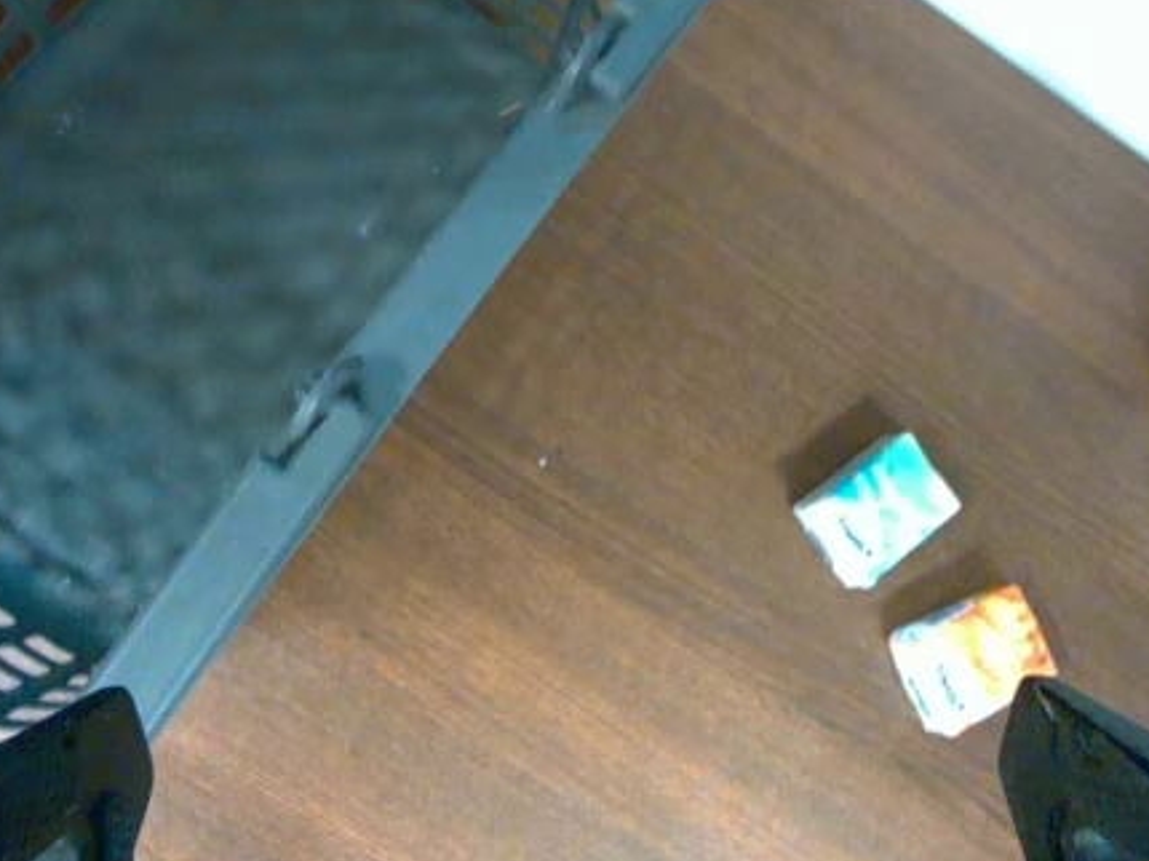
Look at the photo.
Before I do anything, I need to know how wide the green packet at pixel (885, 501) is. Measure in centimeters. 7.7 cm
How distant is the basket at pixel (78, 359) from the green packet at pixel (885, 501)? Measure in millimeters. 408 mm
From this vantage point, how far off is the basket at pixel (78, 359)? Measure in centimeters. 40.6 cm
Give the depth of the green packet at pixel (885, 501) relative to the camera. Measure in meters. 0.461 m
